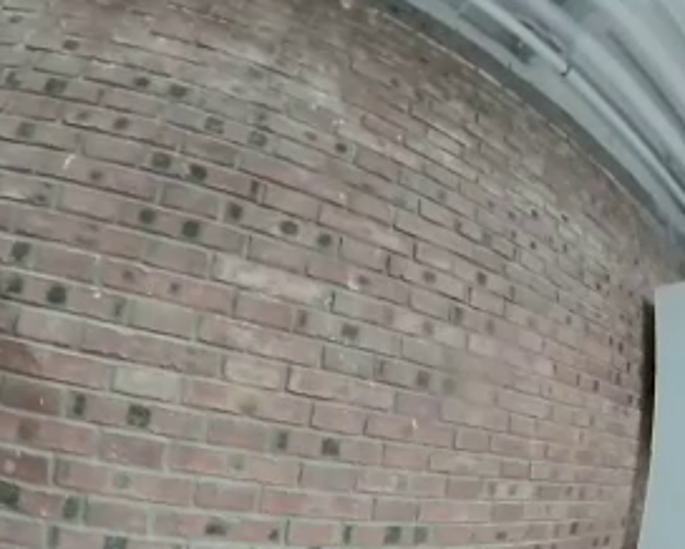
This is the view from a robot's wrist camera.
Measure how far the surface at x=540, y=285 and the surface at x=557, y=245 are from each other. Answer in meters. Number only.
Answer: 0.195
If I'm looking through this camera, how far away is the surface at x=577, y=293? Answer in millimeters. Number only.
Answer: 1167
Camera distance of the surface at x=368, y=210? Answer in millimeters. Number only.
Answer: 871
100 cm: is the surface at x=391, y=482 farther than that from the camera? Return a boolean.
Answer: False
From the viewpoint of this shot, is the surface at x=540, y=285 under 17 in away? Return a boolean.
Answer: False
